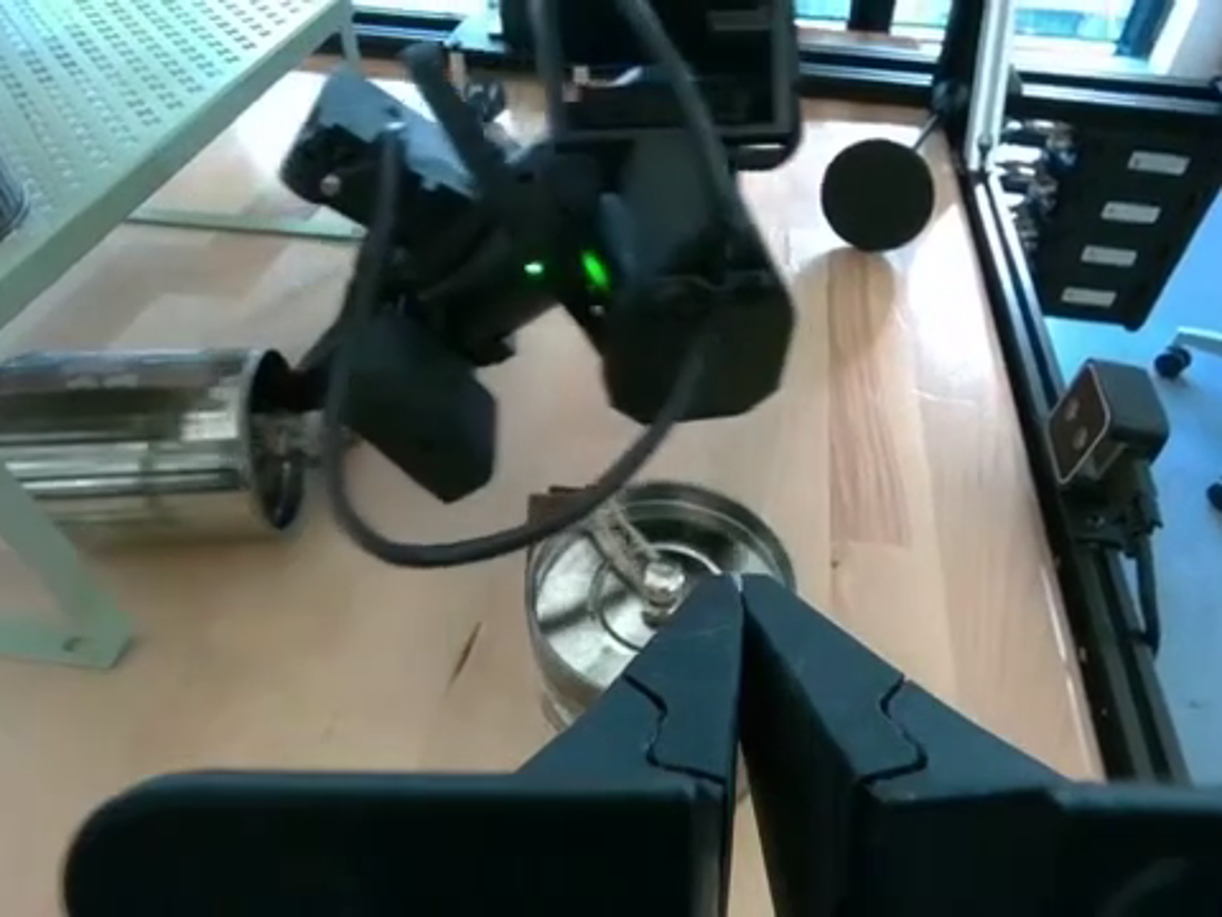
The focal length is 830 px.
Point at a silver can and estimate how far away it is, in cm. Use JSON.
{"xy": [146, 436], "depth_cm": 31.0}
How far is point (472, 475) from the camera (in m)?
0.289
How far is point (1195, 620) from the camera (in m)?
1.343
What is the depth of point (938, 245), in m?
0.535
